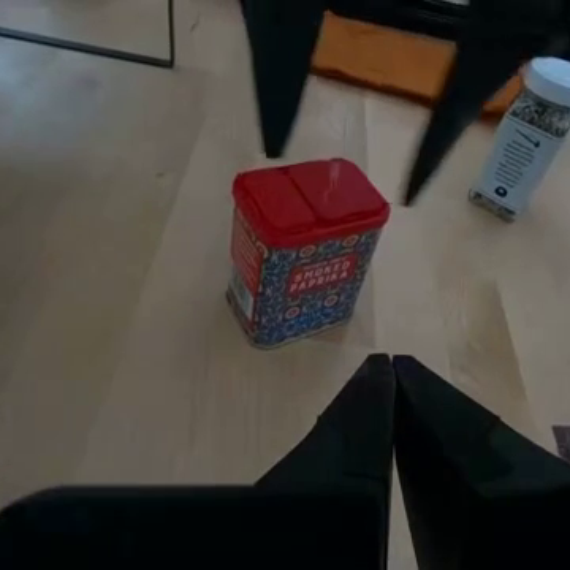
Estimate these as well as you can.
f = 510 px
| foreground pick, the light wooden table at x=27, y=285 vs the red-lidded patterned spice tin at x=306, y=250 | the red-lidded patterned spice tin |
